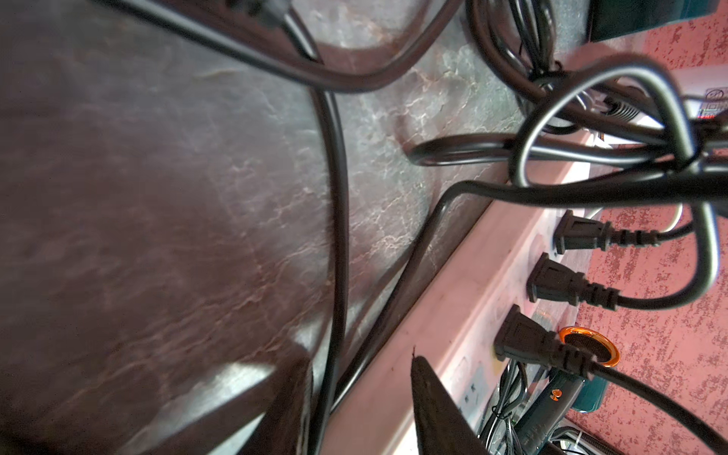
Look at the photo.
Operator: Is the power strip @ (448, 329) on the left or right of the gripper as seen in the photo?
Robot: The power strip @ (448, 329)? right.
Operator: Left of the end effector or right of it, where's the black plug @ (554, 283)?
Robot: Easy: right.
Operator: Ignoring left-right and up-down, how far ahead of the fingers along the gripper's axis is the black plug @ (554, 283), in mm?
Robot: 57 mm along the approach axis.
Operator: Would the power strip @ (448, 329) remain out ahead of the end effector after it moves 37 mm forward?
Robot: No.
